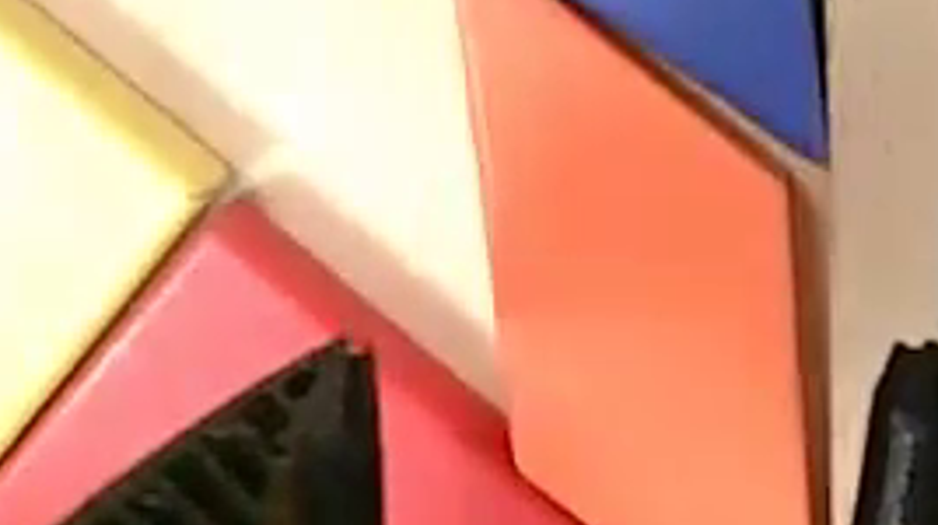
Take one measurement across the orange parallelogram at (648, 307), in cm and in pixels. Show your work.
Physical span ≈ 2.7 cm
Opposite edges: (499, 325), (808, 289)
Apparent span = √((808 - 499)² + (325 - 289)²) = 311 px
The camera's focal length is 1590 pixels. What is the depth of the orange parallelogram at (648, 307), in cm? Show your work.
Depth = focal length · physical span / apparent span = 1590 · 2.7 / 311 = 13.8 cm
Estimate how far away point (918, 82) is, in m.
0.127
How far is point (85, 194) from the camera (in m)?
0.142
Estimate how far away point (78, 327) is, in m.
0.146
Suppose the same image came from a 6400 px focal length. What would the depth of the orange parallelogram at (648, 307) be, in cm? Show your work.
Depth = focal length · physical span / apparent span = 6400 · 2.7 / 311 = 55.6 cm
